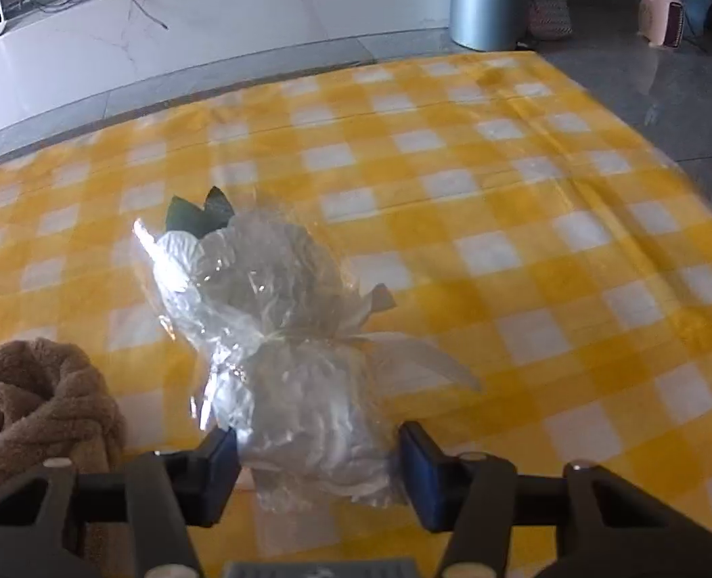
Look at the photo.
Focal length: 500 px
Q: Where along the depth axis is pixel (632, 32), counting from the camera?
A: The estimated depth of pixel (632, 32) from the camera is 160.9 cm.
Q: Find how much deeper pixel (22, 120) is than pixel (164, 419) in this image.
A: The camera's distance to pixel (22, 120) is greater than its distance to pixel (164, 419) by 109.0 cm.
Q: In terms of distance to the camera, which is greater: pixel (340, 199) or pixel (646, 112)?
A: In this photo, of pixel (340, 199) and pixel (646, 112), the more distant one is pixel (646, 112).
